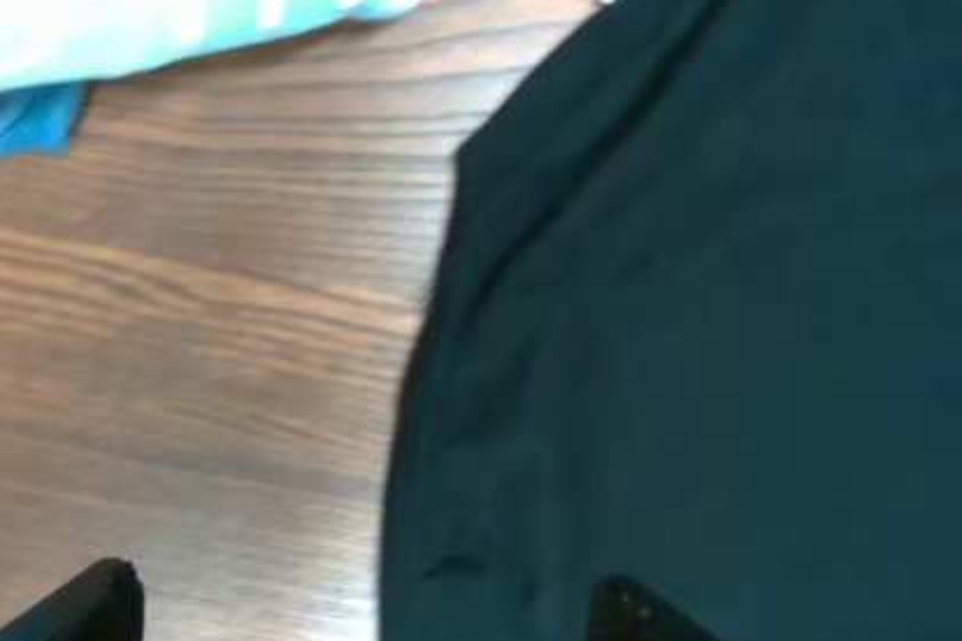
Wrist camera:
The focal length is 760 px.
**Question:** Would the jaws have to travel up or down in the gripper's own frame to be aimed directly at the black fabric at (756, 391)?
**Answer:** down

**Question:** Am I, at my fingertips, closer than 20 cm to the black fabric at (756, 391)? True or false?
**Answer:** false

